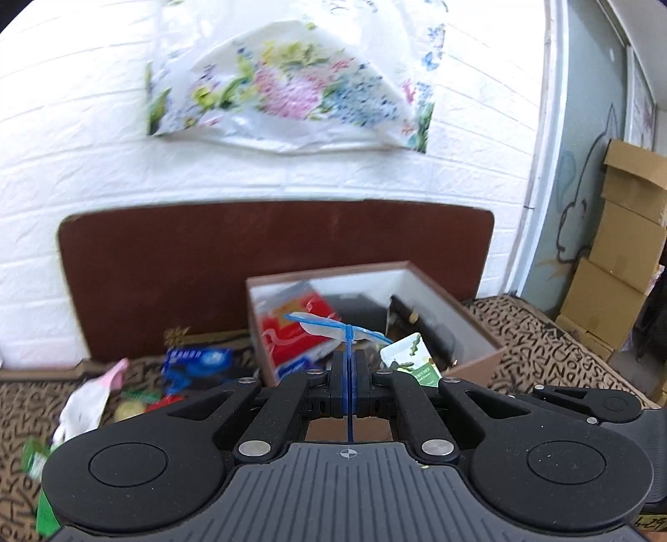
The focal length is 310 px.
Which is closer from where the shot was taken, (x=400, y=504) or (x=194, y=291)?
(x=400, y=504)

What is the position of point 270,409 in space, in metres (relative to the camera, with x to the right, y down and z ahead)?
(-0.020, 0.033, 0.076)

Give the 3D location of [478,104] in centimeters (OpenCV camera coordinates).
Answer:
(29.8, -40.5, 57.2)

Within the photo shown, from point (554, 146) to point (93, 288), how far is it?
113.7 cm

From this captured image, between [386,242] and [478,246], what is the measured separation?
268 millimetres

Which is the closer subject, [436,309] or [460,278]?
[436,309]

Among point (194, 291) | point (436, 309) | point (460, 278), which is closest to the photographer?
point (194, 291)

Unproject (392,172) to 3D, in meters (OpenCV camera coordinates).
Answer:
(0.087, -0.210, 0.555)

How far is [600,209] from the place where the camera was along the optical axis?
106.3 centimetres

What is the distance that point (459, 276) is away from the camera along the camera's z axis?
70.1 cm

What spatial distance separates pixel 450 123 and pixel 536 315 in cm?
51.9

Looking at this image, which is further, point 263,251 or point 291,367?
point 263,251

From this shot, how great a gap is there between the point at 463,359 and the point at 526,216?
58.9cm

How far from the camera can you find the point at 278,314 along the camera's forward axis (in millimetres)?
434

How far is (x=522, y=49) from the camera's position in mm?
549

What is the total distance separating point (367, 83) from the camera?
14.90 inches

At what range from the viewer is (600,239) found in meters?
0.98

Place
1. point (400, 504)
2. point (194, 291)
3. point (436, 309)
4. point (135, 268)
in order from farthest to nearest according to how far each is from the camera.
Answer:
point (436, 309) > point (194, 291) > point (135, 268) > point (400, 504)

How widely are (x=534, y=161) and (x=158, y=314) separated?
0.99 m

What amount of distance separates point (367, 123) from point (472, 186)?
1.125 feet

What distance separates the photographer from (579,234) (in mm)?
1045

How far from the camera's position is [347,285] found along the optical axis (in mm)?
553

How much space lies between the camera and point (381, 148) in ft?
1.63
